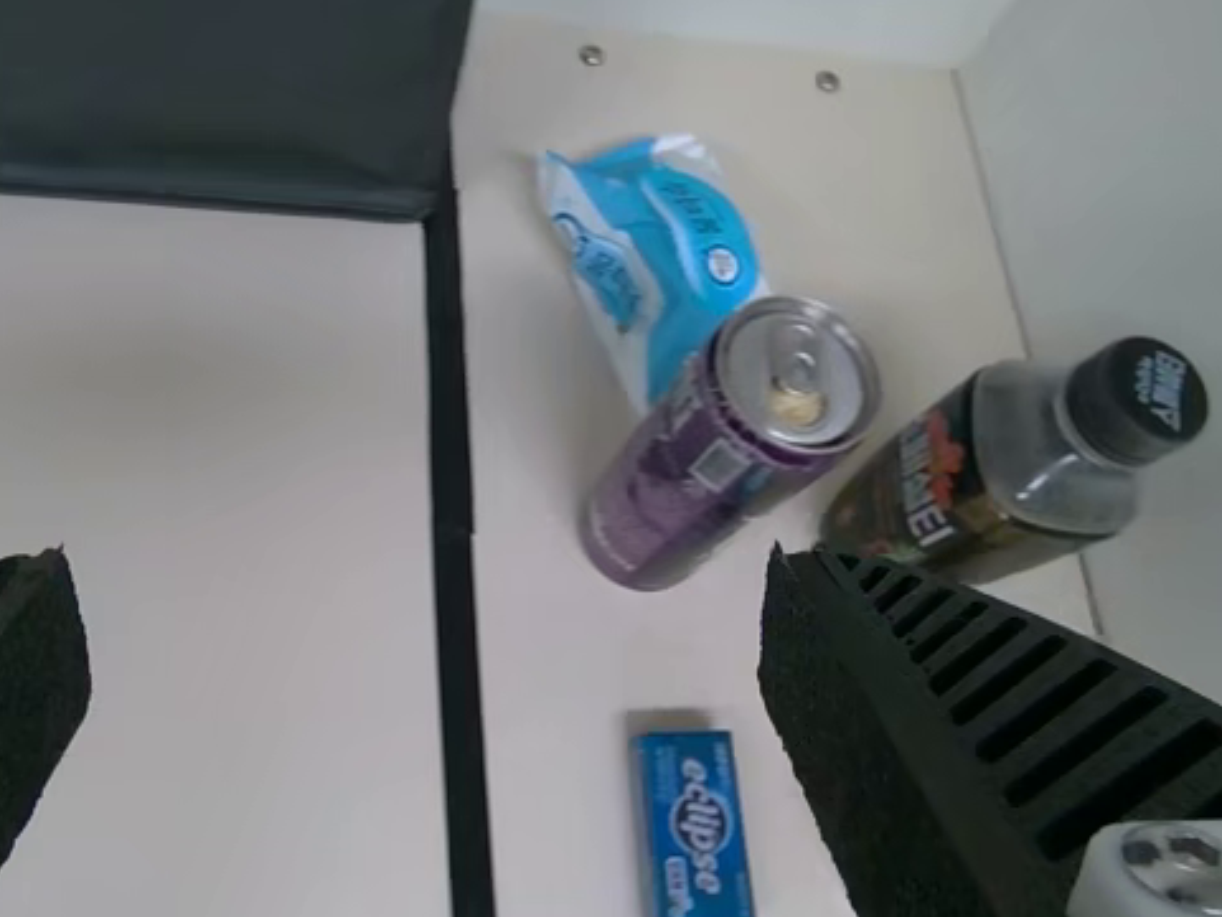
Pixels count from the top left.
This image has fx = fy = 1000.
**Question:** How far does the dark bottle extend at its longest? Tell me briefly.
**Answer:** around 160mm

**Question:** Find the true width of the dark bottle. Tell me briefly.
**Answer:** Approximately 73mm.

**Question:** Please compute the straight-line distance between the dark bottle near (987, 476) and the small box near (694, 836). Tell me briefly.
**Answer:** Best guess: 171mm.

